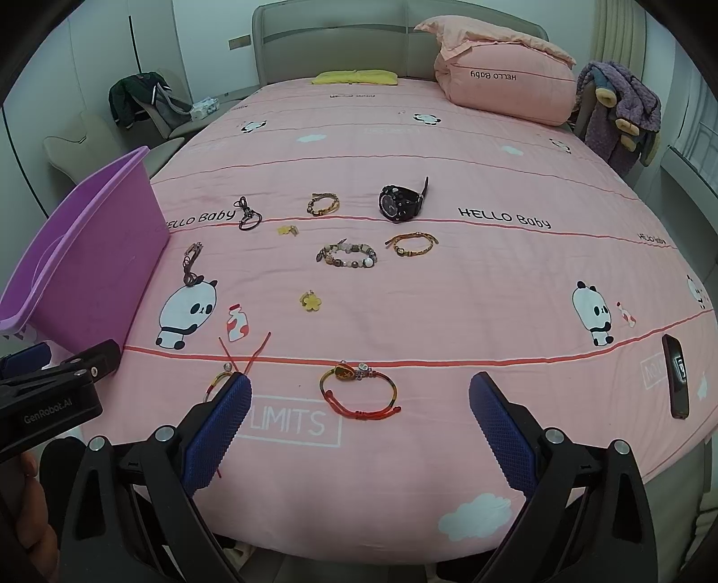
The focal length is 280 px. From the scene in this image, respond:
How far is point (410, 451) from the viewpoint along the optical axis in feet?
0.746

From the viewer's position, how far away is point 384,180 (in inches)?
19.35

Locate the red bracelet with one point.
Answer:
(359, 393)

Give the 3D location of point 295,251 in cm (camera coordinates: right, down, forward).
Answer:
(-9.2, -7.8, 37.9)

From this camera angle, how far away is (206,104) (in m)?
0.980

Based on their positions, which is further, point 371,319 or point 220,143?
point 220,143

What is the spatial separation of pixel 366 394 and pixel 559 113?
1.413 metres

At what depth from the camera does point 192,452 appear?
0.203ft

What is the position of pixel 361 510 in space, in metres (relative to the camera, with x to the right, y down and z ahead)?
(0.000, 0.182, 0.197)

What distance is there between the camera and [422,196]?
423 millimetres

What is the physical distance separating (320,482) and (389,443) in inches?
2.92

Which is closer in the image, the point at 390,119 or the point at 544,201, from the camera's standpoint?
the point at 544,201

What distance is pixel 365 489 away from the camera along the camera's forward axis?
208mm

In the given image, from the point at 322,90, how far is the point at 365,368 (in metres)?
1.354

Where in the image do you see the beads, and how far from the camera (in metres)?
(349,256), 0.369 metres

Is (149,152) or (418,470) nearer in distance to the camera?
(418,470)

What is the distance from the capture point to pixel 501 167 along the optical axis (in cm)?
55.4

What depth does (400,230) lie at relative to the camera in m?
0.404

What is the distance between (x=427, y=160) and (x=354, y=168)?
17.3cm
